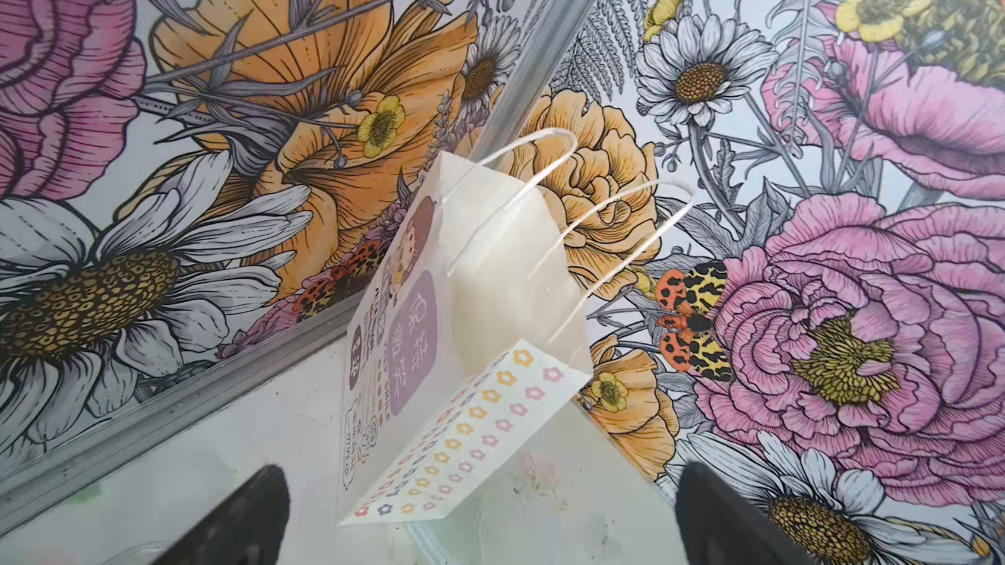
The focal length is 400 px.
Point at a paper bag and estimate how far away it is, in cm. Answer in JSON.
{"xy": [442, 401], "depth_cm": 23.8}
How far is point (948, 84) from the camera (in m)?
0.356
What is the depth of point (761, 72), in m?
0.421
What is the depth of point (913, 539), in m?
0.464
